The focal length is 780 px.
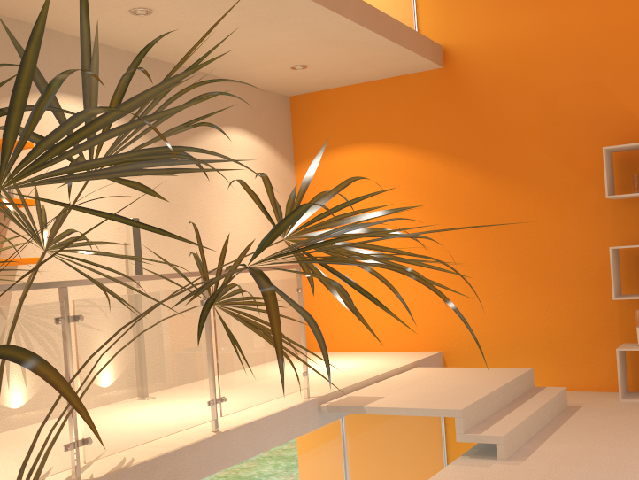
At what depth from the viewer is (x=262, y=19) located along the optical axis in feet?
18.0

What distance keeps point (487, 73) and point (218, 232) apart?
2.77m

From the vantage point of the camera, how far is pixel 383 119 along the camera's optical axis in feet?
24.6

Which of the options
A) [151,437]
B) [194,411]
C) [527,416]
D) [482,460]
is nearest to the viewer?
[151,437]

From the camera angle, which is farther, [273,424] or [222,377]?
[273,424]

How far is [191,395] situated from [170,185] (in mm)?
2552

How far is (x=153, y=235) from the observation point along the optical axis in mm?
6125

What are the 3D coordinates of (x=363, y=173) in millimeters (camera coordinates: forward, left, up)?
(7613, -426, 646)

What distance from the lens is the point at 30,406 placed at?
3.29 m

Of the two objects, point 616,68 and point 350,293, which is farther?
point 350,293

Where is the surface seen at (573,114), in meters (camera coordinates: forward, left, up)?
(6.61, -2.15, 1.06)

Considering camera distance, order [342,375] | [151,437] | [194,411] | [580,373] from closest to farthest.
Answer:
[151,437] < [194,411] < [342,375] < [580,373]

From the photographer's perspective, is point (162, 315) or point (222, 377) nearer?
point (162, 315)

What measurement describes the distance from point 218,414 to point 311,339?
10.2 ft

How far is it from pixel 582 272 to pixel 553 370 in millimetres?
890

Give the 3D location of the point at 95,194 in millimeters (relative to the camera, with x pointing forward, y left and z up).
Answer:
(5638, 1591, 322)

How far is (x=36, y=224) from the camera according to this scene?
5.17 meters

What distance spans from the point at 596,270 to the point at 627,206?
583 mm

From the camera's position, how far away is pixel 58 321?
11.4 ft

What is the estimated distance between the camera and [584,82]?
6.56 metres

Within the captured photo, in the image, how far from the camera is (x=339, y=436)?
553 cm

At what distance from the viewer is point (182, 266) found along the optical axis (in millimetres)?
6394

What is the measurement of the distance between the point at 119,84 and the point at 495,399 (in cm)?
396
